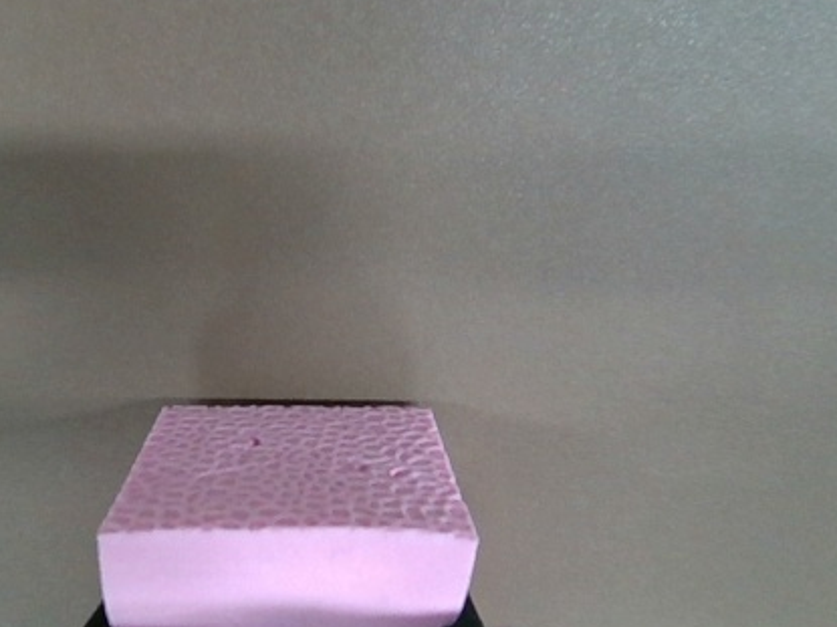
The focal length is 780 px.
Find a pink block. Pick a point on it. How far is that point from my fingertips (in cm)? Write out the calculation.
Where the fingertips would meet: at (292, 587), depth ≈ 16.4 cm
Pink block: at (287, 547), depth ≈ 12.1 cm
Forward = object depth − fingertip depth = 12.1 − 16.4 = -4.3 cm
Right of the fingertips ≈ 0.2 cm
Down from the fingertips ≈ -2.2 cm
Total distance = √(forward² + right² + down²) = √((-4.3)² + 0.2² + (-2.2)²) = 4.8 cm
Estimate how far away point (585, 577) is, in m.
0.195
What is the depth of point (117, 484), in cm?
18.7
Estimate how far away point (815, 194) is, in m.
0.170
